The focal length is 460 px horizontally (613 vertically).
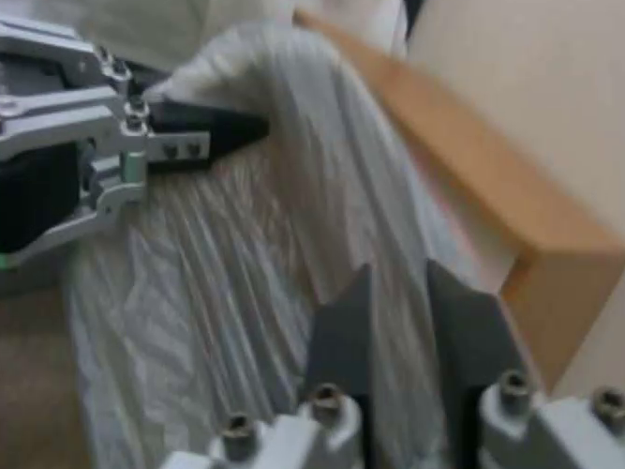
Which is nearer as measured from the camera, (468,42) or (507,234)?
(507,234)

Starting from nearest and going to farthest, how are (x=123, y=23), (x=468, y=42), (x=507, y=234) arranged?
(x=507, y=234) < (x=123, y=23) < (x=468, y=42)

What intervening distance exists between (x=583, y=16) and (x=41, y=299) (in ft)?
2.757

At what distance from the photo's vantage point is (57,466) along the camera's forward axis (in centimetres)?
55.8

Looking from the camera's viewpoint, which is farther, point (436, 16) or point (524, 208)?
point (436, 16)

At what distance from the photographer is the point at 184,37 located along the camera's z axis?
1.729ft

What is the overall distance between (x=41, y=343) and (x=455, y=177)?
58.0 cm

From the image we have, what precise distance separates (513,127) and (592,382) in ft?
1.020

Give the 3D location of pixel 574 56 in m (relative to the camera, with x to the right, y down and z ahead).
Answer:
(0.382, -0.195, 0.626)

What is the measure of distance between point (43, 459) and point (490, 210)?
54.0cm

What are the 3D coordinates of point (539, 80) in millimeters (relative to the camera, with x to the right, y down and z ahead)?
(347, -178, 665)

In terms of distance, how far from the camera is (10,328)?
657mm

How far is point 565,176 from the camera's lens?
63.1cm

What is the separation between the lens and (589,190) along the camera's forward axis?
0.606 m

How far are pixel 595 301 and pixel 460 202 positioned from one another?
29.7 centimetres

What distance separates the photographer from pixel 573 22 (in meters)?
0.627

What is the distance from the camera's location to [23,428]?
0.574 meters

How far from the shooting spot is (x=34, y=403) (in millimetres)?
599

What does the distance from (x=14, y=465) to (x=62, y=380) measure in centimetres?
10.5

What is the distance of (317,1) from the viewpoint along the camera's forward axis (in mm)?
680

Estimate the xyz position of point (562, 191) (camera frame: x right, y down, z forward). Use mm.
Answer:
(350, -45, 602)

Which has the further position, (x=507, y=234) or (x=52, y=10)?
(x=52, y=10)

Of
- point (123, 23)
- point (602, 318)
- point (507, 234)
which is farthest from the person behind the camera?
point (602, 318)
